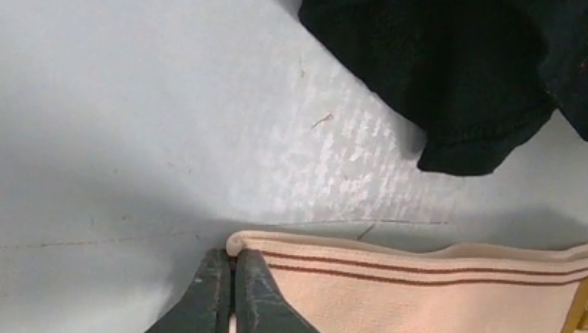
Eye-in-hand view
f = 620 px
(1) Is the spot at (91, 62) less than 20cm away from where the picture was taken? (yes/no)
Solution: yes
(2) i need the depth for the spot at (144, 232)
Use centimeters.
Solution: Measured from the camera, the spot at (144, 232) is 13.9cm away.
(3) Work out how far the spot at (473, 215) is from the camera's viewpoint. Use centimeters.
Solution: Seen from the camera, the spot at (473, 215) lies at a depth of 18.6cm.
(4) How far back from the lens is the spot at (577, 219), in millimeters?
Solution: Measured from the camera, the spot at (577, 219) is 210mm away.
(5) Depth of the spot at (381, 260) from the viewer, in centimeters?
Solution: The distance between the lens and the spot at (381, 260) is 16.5cm.
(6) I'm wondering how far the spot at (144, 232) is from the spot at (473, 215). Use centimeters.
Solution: A string stretched from the spot at (473, 215) to the spot at (144, 232) would measure 9.8cm.
